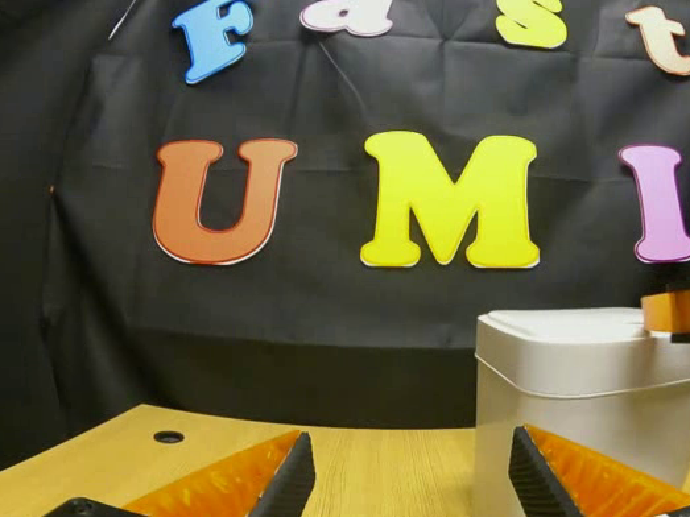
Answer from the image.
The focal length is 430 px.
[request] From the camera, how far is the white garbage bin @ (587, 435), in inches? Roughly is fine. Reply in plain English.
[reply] The distance between the lens and the white garbage bin @ (587, 435) is 8 inches.
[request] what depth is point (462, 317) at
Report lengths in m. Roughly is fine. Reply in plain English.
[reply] Point (462, 317) has a depth from the camera of 0.71 metres.
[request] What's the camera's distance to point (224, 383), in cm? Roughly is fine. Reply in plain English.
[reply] Measured from the camera, point (224, 383) is 70 centimetres away.
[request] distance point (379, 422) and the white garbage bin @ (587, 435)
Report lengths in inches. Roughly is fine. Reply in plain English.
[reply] The white garbage bin @ (587, 435) lies at a distance from point (379, 422) of about 20 inches.
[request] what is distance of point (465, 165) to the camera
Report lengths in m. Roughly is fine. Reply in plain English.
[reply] Point (465, 165) is at a depth of 0.76 metres.
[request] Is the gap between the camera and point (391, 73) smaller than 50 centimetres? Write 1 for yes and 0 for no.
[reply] 0
